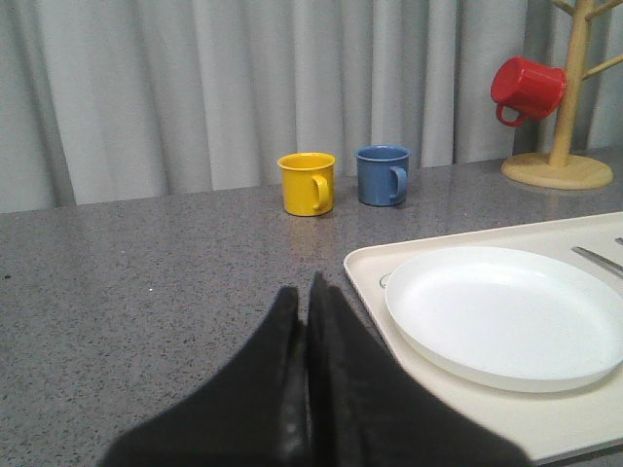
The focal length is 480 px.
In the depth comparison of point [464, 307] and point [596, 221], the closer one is point [464, 307].
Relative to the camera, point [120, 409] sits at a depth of 32.7 centimetres.
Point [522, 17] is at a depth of 74.5 centimetres.
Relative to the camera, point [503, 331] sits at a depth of 38.3 centimetres.
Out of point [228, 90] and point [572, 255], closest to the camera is point [572, 255].
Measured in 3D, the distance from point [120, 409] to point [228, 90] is 48.7 centimetres.
